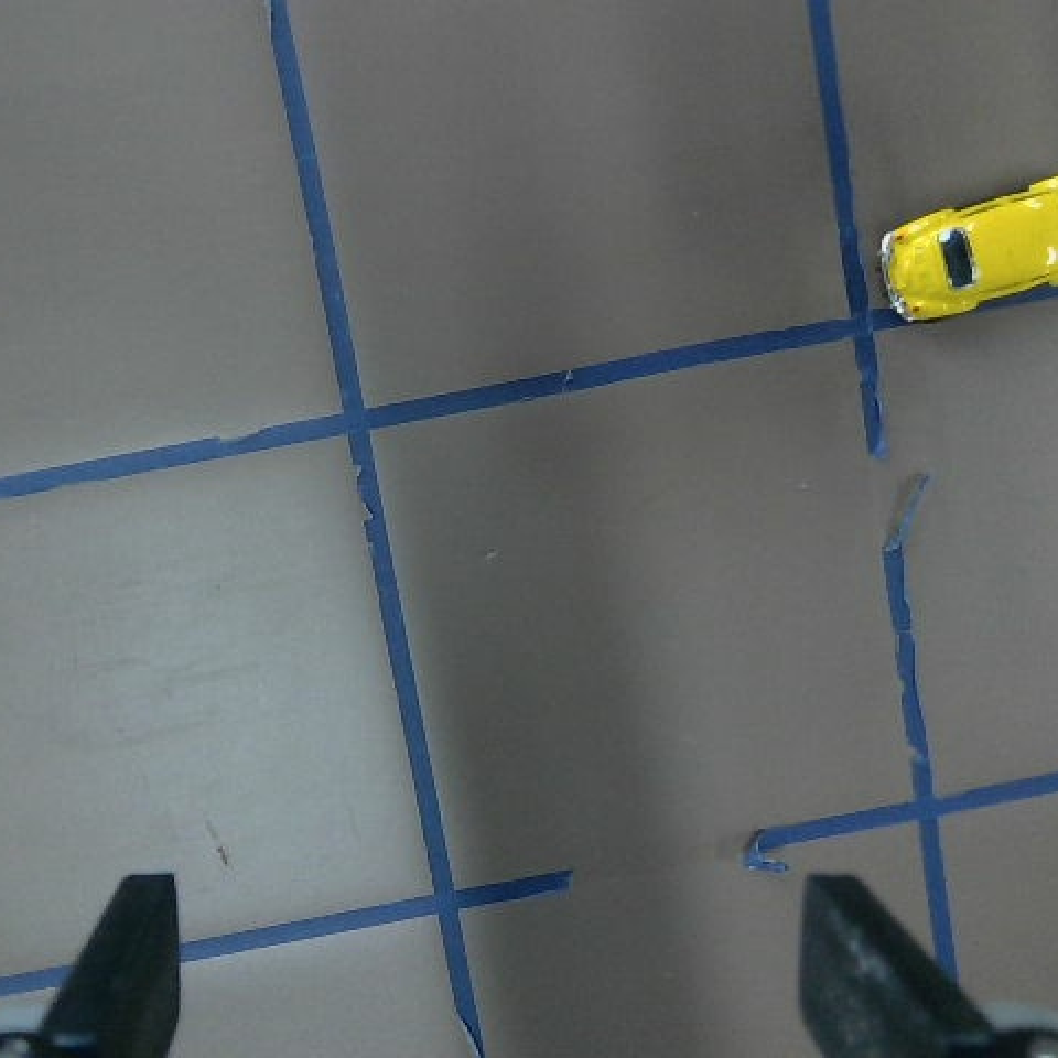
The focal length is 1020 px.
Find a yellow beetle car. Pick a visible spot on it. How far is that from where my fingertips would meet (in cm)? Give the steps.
Where the fingertips would meet: pixel (481, 899), depth ≈ 16.0 cm
Yellow beetle car: pixel (957, 258), depth ≈ 44.9 cm
Ahead = object depth - fingertip depth = 44.9 - 16.0 = 28.9 cm
Right of the fingertips ≈ 23.2 cm
Down from the fingertips ≈ -17.8 cm
Distance = sqrt(ahead^2 + right^2 + down^2) = sqrt(28.9^2 + 23.2^2 + (-17.8)^2) = 41.1 cm
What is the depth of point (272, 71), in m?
0.463
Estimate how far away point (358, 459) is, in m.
0.482
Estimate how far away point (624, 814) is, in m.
0.504
